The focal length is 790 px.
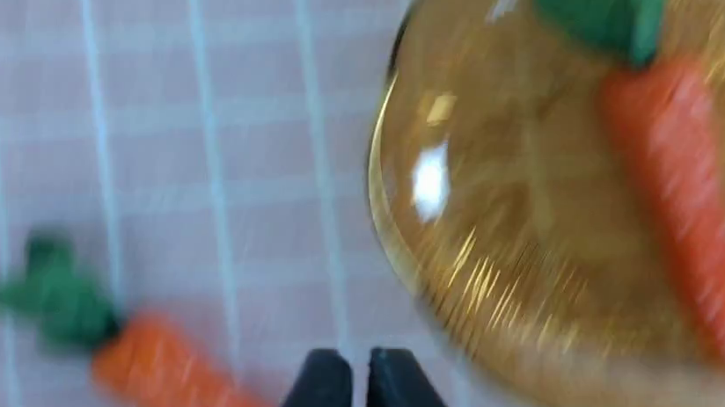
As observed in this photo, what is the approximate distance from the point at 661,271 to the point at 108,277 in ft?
0.798

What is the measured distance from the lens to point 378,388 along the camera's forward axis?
100 mm

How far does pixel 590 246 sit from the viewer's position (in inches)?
13.99

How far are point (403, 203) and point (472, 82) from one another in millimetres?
61

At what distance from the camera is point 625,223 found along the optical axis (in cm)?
35.7

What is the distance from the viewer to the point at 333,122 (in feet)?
1.165

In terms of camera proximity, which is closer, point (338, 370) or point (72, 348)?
point (338, 370)

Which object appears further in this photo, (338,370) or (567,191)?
(567,191)

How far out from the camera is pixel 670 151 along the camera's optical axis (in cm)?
32.5

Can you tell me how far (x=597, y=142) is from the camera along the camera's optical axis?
1.180ft

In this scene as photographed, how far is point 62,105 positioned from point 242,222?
0.096m

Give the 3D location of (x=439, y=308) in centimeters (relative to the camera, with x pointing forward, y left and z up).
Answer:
(33.9, -3.3, -4.5)

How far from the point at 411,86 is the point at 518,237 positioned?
8.2 cm

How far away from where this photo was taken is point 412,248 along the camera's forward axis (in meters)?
0.346

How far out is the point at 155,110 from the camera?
1.158 feet

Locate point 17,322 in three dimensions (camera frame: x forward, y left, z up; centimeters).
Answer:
(34.3, 15.1, -5.2)

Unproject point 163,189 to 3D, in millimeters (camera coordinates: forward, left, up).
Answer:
(350, 88, 6)

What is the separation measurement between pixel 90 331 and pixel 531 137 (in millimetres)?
208

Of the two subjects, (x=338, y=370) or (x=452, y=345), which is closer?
(x=338, y=370)

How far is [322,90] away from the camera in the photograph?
356 mm

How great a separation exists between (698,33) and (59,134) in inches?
11.37
